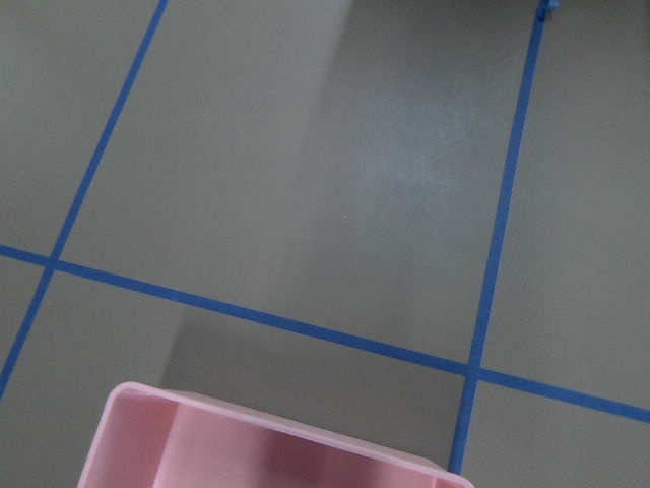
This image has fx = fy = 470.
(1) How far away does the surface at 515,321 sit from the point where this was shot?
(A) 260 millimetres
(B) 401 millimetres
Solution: B
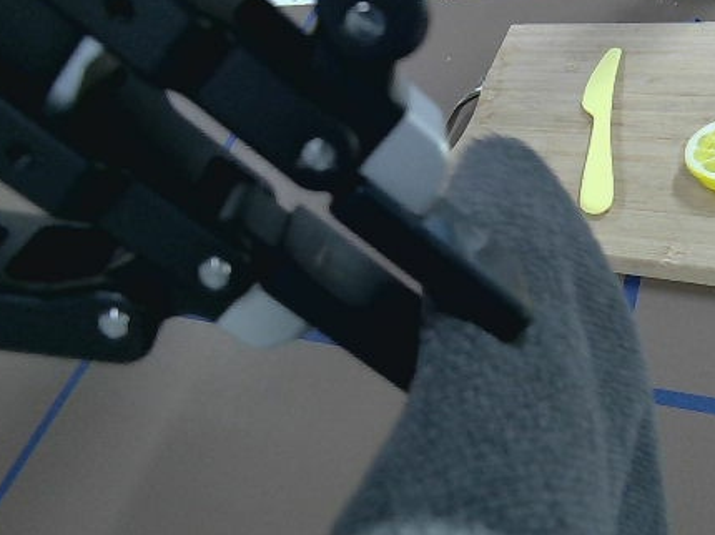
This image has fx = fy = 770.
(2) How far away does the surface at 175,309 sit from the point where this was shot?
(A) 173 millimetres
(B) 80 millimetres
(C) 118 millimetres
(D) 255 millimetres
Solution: C
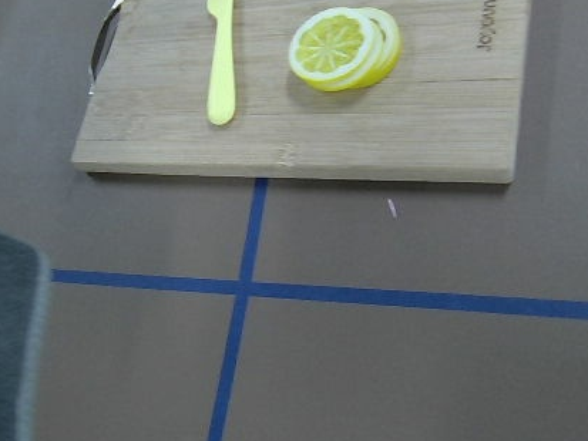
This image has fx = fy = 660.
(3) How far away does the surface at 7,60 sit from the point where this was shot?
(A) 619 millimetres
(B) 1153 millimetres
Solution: A
